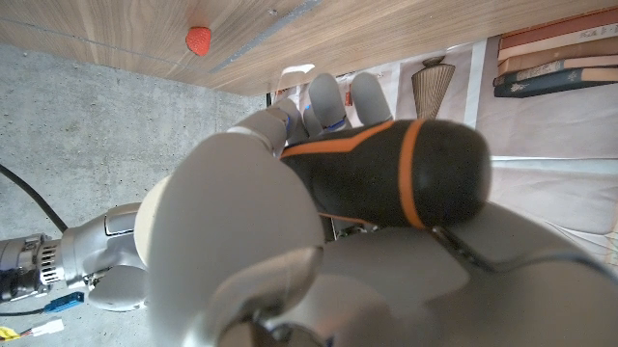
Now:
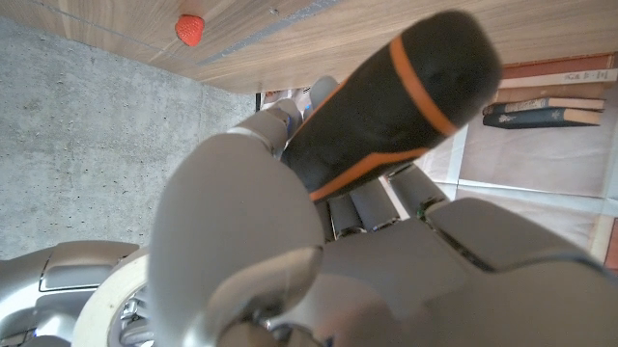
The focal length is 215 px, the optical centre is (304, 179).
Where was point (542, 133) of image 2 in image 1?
[558, 97]
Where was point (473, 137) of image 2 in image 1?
[485, 110]
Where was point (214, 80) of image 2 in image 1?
[226, 85]
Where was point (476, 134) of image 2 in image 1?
[488, 107]
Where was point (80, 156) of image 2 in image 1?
[115, 169]
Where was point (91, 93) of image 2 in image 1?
[119, 110]
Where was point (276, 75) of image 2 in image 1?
[283, 73]
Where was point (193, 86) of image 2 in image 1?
[207, 93]
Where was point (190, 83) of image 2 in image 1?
[204, 91]
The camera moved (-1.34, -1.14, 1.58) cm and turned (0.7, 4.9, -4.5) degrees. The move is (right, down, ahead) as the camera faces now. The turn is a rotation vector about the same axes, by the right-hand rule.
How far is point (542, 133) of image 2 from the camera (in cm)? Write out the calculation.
In image 1: (558, 97)
Lens distortion: small, but non-square pixels can throw off triangulation
Depth by eye ~ 31.6 cm
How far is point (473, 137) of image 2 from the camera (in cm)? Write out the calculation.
In image 1: (485, 110)
Lens distortion: small
Without the rotation = (485, 110) rotated by (-0.7, -4.9, 4.5) degrees = (459, 130)
Parallax in x = 459 - 473 = -14 px
Pixels from centre = 459 - 304 = 155 px
Depth = (focal length * move right - pixels from centre * move ahead) / parallax = (215 * (-1.34) - 155 * 1.58) / (-14) = (-288.1 - 244.9) / (-14) = -533 / (-14) = 38.1 cm
